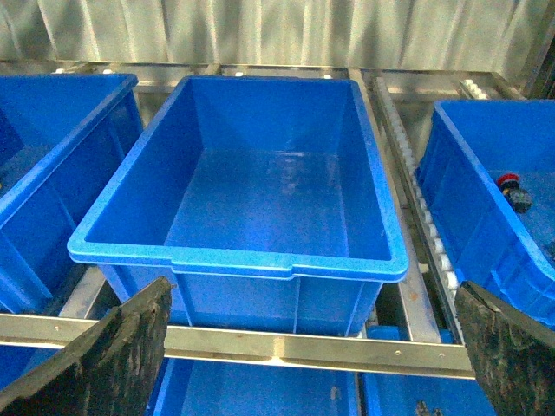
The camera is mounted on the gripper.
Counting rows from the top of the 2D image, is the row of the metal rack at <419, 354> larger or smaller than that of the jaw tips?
Larger
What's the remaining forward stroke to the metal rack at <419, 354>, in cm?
Approximately 19.1 centimeters
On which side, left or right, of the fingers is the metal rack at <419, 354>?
Right
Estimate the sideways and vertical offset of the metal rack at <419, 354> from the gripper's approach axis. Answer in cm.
Right: 15.8 centimeters and down: 28.1 centimeters
